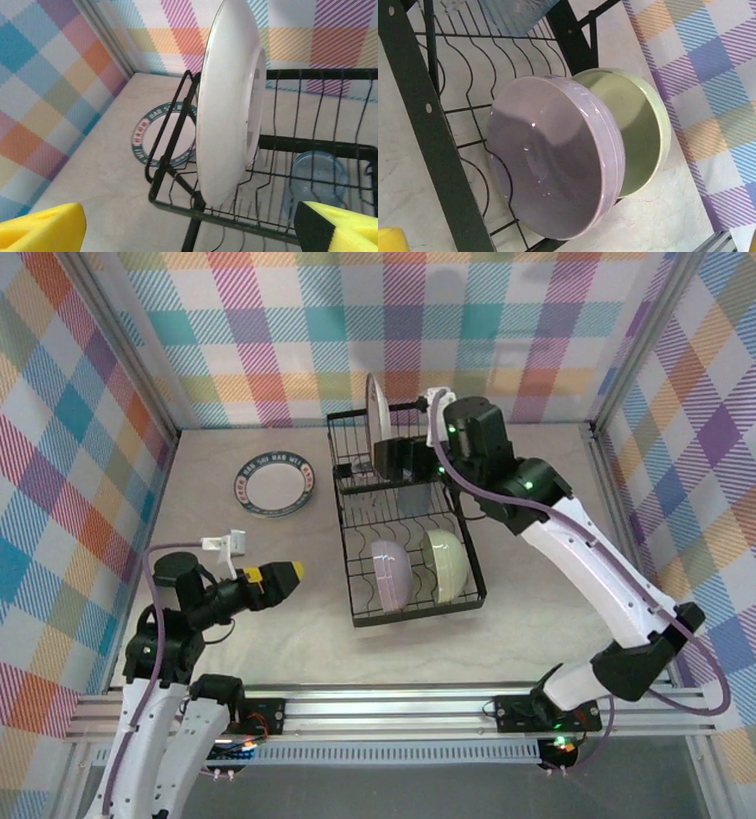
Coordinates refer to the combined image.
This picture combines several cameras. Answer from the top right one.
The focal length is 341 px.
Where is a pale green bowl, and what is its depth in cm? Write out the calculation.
Pixel: (644, 124)
Edges: (609, 68), (652, 178)
Size in the image = sqrt((652 - 609)^2 + (178 - 68)^2) = 118 px
Physical size: about 12.6 cm
Distance = focal length * physical size / size in the image = 341 * 12.6 / 118 = 36.4 cm
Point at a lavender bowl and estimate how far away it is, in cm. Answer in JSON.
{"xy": [554, 158], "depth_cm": 37.8}
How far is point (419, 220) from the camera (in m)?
0.300
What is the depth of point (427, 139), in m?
0.294
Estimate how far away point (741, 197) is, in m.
0.794
